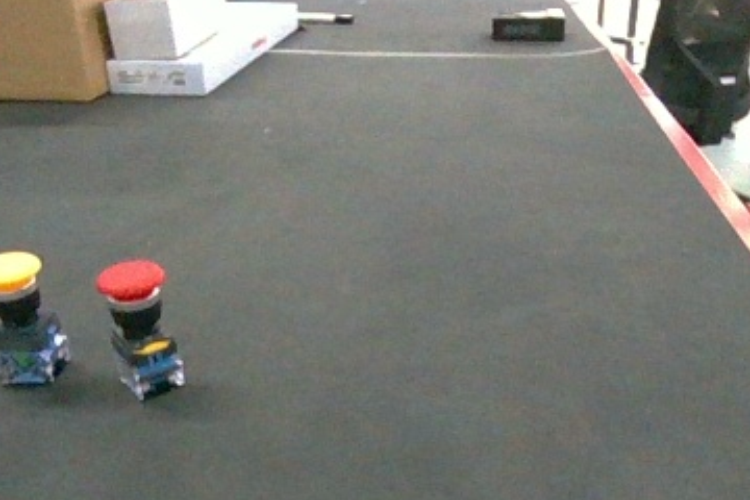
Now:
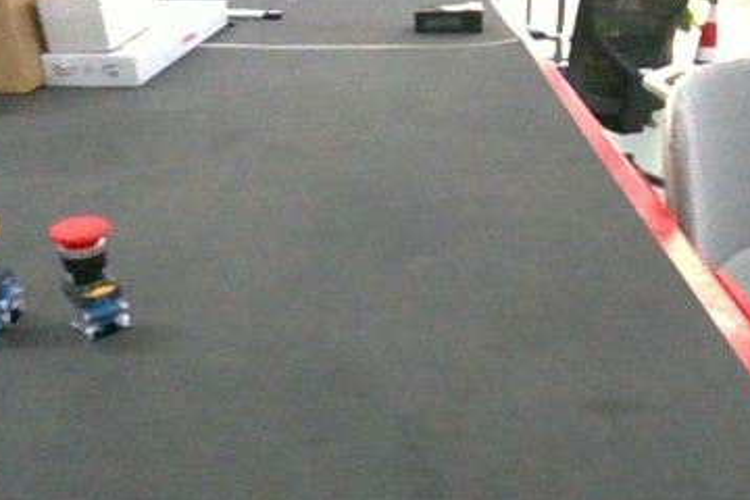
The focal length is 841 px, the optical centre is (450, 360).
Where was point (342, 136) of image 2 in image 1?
[419, 156]
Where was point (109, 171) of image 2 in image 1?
[170, 191]
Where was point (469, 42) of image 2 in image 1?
[551, 52]
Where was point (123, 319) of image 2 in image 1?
[178, 377]
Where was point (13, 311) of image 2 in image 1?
[57, 362]
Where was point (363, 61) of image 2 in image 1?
[439, 71]
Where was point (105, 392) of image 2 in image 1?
[153, 471]
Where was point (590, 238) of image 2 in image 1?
[701, 287]
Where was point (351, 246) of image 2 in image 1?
[431, 290]
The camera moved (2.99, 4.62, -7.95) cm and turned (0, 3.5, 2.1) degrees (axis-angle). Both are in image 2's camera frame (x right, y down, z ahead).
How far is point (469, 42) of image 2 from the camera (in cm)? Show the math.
Match in image 1: (551, 52)
Lens distortion: small
Without the rotation = (551, 52) rotated by (0, -3.5, -2.1) degrees = (488, 51)
Disparity in x = 488 − 469 = 19 px
Pixels from centre = 488 − 450 = 38 px
Depth = (focal length × move right − pixels from centre × move ahead) ÷ disparity = (841 × 2.99 − 38 × (-7.95)) ÷ 19 = (2514.59 − (-302.1)) ÷ 19 = 2816.69 ÷ 19 = 148.2 cm
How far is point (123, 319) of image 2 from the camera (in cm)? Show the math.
Match in image 1: (178, 377)
Lens distortion: small
Without the rotation = (178, 377) rotated by (0, -3.5, -2.1) degrees = (121, 389)
Disparity in y = 389 − 319 = 70 px
Pixels from centre = 389 − 360 = 29 px
Depth = (focal length × move down − pixels from centre × move ahead) ÷ disparity = (841 × 4.62 − 29 × (-7.95)) ÷ 70 = (3885.42 − (-230.55)) ÷ 70 = 4115.97 ÷ 70 = 58.8 cm
